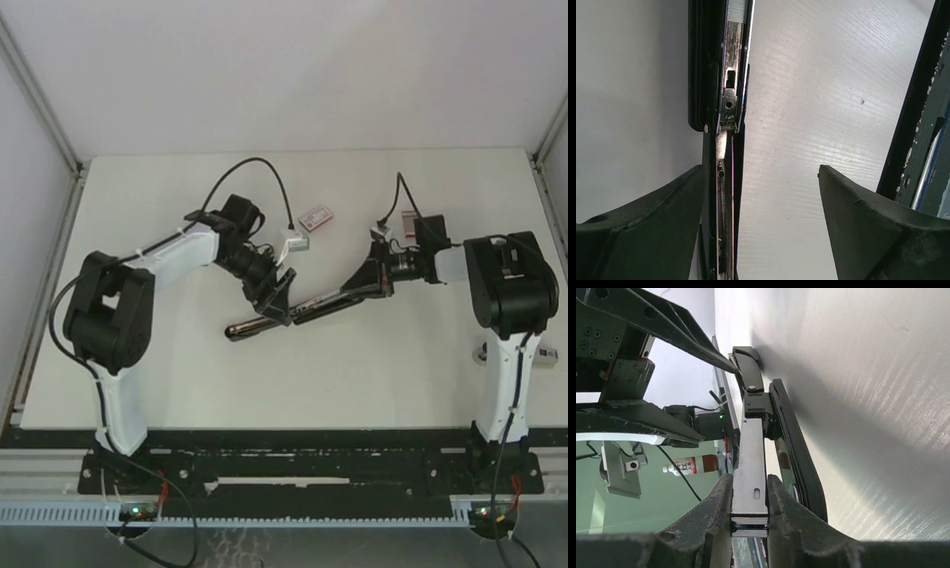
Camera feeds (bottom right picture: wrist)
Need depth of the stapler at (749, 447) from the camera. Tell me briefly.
About 16.2 centimeters from the camera.

